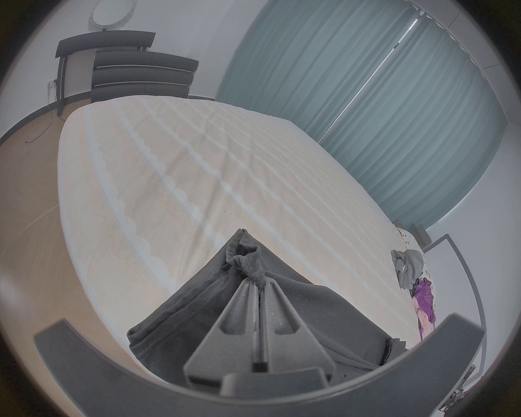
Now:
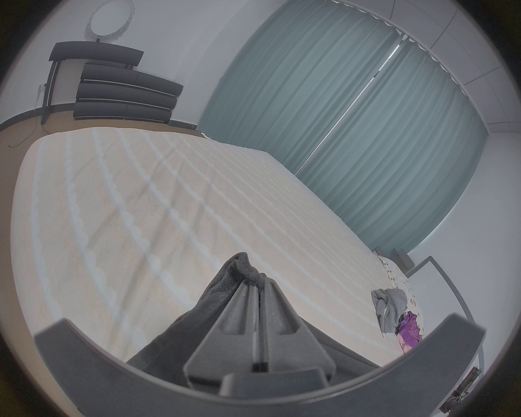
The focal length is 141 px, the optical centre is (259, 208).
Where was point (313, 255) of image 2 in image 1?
[342, 206]
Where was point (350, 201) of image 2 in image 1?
[371, 171]
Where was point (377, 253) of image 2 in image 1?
[396, 225]
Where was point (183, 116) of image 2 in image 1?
[201, 91]
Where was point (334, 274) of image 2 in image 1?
[360, 225]
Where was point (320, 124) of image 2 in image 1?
[341, 93]
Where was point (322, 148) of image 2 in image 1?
[344, 117]
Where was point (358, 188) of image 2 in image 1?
[380, 159]
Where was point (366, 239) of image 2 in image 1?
[386, 211]
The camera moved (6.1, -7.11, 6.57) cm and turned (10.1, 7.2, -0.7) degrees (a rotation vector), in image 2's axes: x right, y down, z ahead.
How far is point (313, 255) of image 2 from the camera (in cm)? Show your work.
Same point in image 1: (342, 206)
Lens distortion: too large to triangulate
Depth ≈ 41.4 cm
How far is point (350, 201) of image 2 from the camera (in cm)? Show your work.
Same point in image 1: (371, 171)
Lens distortion: too large to triangulate
Depth ≈ 133.1 cm
